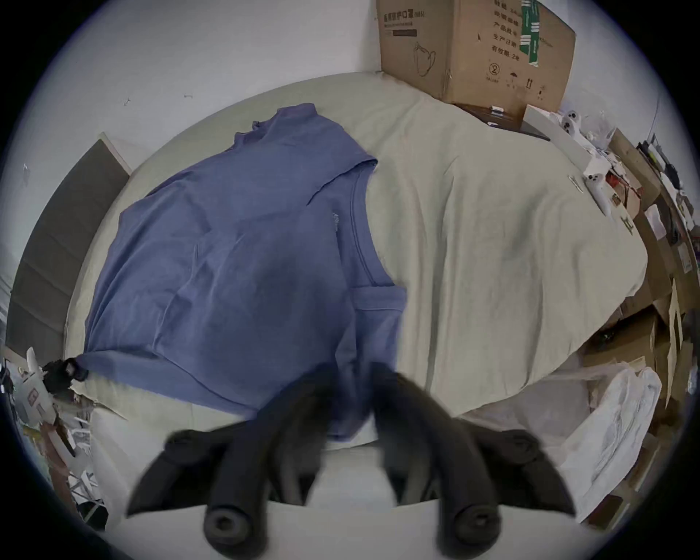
**depth from camera for the spot at (x=177, y=197)
(a) 26.4cm
(b) 5.7cm
(c) 15.8cm
(d) 9.5cm**
(a) 26.4cm

**Which has the larger depth value, the spot at (x=230, y=370) or the spot at (x=482, y=217)?
(a) the spot at (x=230, y=370)
(b) the spot at (x=482, y=217)**
(b) the spot at (x=482, y=217)

**Depth reading at the spot at (x=198, y=314)?
(a) 25.7cm
(b) 17.6cm**
(b) 17.6cm

**Check whether the distance from the camera to the spot at (x=196, y=216) exceeds 17cm.
(a) Yes
(b) No**
(a) Yes

**What's the straight distance from the spot at (x=459, y=333) over to the spot at (x=230, y=370)?
(a) 19.8cm
(b) 12.8cm
(c) 5.4cm
(d) 8.3cm**
(a) 19.8cm

**Is distance camera to the spot at (x=459, y=333) smaller than 11cm?
(a) No
(b) Yes**
(a) No

**Report the point-to-point distance between the spot at (x=482, y=217) and the spot at (x=198, y=314).
(a) 19.2cm
(b) 32.3cm**
(b) 32.3cm

